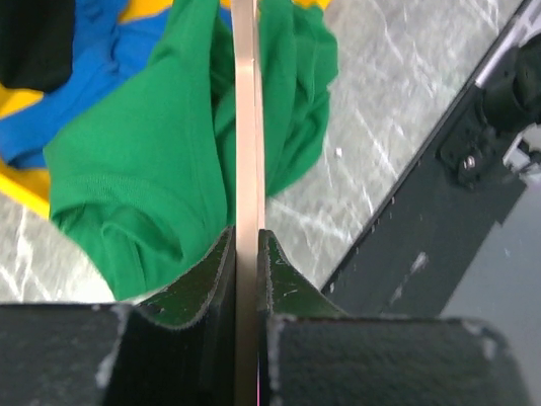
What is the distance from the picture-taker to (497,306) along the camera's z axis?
17.65 inches

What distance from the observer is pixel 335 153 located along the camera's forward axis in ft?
1.485

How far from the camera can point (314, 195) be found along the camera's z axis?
0.441 meters

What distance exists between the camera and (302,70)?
365mm

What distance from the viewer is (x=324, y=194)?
44.3 centimetres

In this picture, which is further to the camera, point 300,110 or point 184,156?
point 300,110

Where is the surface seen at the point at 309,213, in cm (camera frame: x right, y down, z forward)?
(4.3, 1.1, 43.7)

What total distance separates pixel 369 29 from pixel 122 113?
0.326 metres

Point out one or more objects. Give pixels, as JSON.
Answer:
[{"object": "wooden hanger", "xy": [247, 96]}]

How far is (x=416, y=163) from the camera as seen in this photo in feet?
1.535

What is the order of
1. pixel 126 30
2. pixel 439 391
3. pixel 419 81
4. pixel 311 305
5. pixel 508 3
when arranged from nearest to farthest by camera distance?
pixel 439 391 < pixel 311 305 < pixel 126 30 < pixel 419 81 < pixel 508 3

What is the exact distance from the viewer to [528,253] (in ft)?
1.524

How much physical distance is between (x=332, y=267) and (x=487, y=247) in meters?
0.187

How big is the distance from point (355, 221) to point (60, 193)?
0.294m

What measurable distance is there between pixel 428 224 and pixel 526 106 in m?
0.156

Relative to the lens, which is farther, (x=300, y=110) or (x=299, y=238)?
(x=299, y=238)

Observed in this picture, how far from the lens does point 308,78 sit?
0.365m

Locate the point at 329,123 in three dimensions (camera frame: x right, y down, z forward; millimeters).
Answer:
(69, -93, 458)
